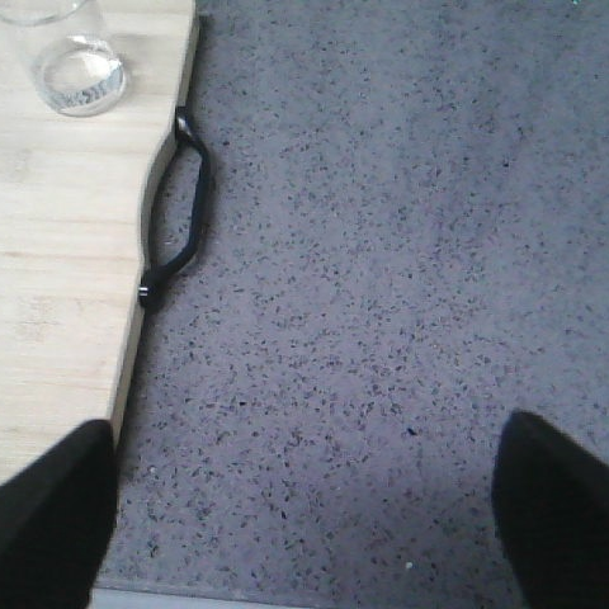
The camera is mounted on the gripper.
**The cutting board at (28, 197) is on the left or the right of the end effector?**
left

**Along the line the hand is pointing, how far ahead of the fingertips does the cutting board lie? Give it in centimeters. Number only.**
19.6

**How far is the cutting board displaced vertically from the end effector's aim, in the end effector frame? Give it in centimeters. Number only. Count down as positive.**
-0.9

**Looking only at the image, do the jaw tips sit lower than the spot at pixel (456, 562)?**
no

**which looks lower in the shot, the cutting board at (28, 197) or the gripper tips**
the gripper tips

